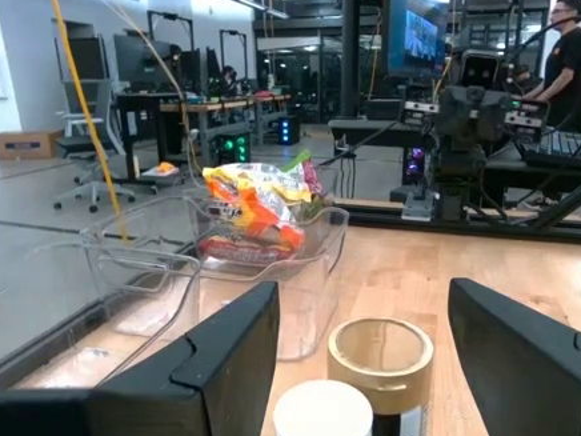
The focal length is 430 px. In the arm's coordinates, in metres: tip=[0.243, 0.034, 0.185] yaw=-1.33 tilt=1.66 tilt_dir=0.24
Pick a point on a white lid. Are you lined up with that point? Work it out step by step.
White lid: at (324, 414)
Going straight down, the gripper lands: below the picture
Offset right in the picture ≈ -0.009 m
Offset up in the picture ≈ 0.060 m
Picture right, in the arm's axes = (cos(yaw), sin(yaw)) = (cos(-1.33), sin(-1.33)) = (0.238, -0.971)
Picture up, in the arm's axes = (-sin(yaw), cos(yaw)) = (0.971, 0.238)
Move = offset right × picture right + offset up × picture up = -0.009 × (0.238, -0.971) + 0.060 × (0.971, 0.238) = (0.056, 0.023) m
Goal = tip + move = (0.243, 0.034) + (0.056, 0.023) = (0.299, 0.057) m
Length of the move = √(0.056² + 0.023²) = 0.061 m
Lined up (within 0.02 m)? 0.061 ≥ 0.02, so no
